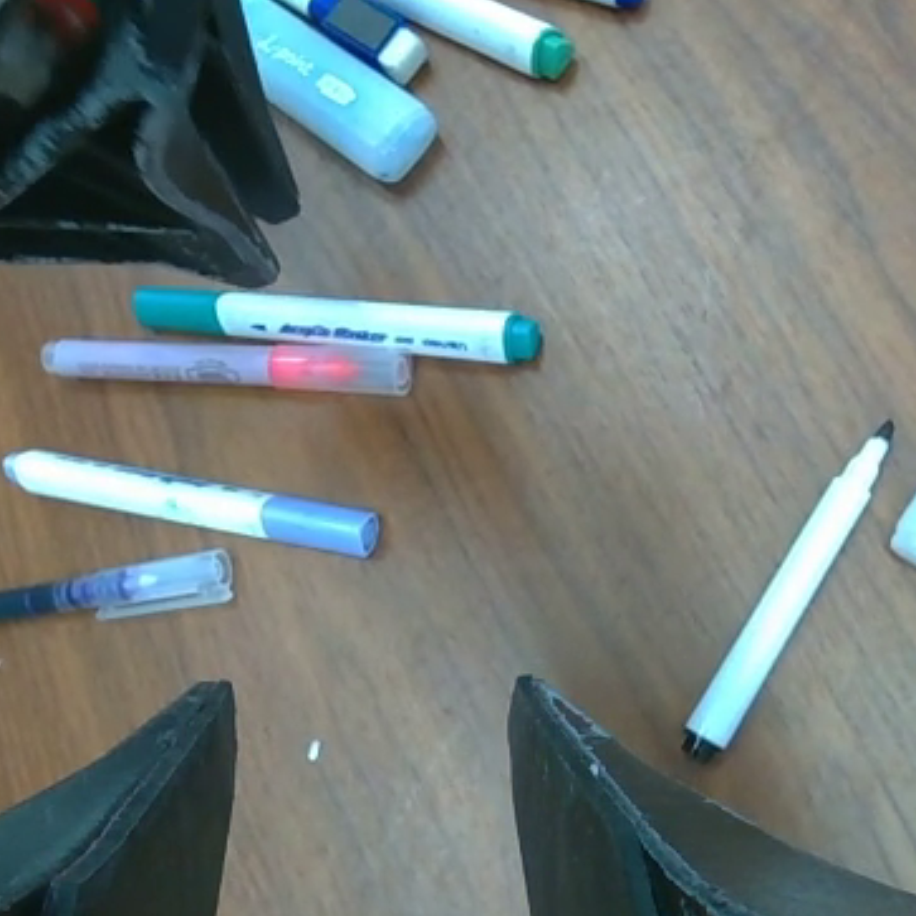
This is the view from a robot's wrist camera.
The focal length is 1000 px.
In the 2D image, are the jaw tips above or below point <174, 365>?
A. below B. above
A.
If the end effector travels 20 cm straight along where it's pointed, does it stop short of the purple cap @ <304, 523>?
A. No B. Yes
A.
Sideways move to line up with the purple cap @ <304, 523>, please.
0.019 m left
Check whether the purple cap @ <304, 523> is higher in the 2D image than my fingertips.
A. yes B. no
A.
